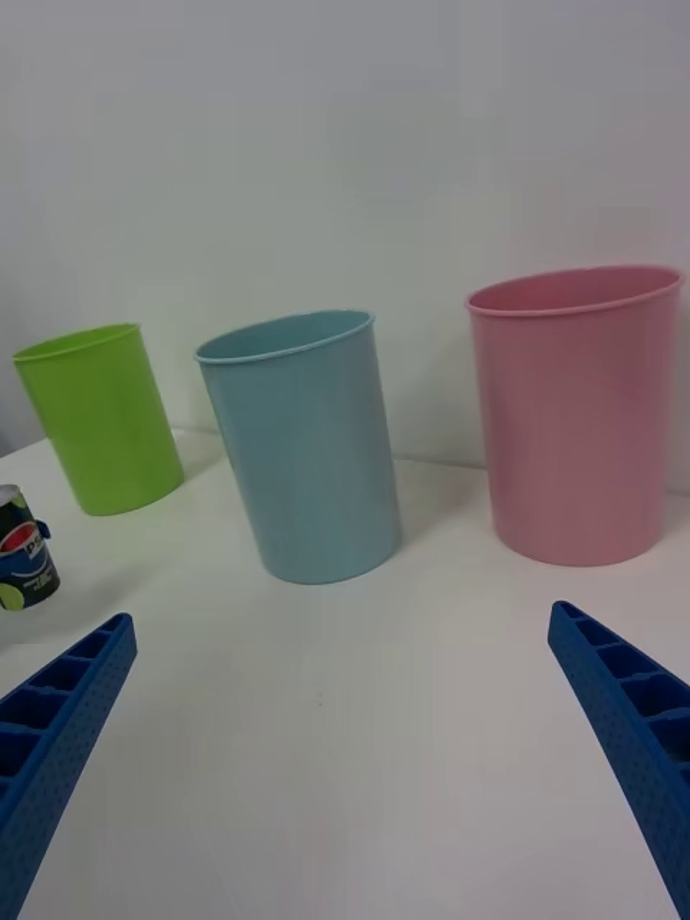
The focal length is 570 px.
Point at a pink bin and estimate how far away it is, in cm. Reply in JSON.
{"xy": [584, 417], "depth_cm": 39.0}
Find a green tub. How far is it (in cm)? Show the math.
Pixel: (104, 417)
Edge pixels: (50, 439), (161, 401)
Apparent size = √((161 - 50)² + (439 - 401)²) = 117 px
True size ≈ 14.6 cm
Distance = focal length × true size / apparent size = 570 × 14.6 / 117 = 71.1 cm
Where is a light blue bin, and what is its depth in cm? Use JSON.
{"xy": [309, 446], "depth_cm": 45.2}
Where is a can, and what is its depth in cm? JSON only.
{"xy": [22, 554], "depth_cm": 55.9}
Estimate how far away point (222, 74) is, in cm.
58.0
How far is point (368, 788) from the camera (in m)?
0.337
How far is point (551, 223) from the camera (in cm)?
47.2
